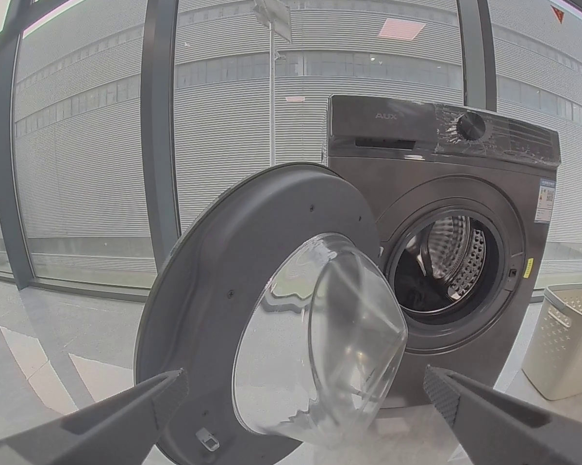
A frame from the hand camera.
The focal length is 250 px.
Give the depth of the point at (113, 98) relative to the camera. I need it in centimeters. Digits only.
107.8

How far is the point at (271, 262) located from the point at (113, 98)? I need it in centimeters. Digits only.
144.5

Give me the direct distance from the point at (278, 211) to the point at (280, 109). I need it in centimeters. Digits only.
98.3

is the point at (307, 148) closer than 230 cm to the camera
yes

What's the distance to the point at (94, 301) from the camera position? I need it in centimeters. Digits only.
126.7

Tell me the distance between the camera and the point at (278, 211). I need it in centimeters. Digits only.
23.3

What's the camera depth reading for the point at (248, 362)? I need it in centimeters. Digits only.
21.9

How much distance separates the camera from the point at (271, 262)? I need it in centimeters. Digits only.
23.4

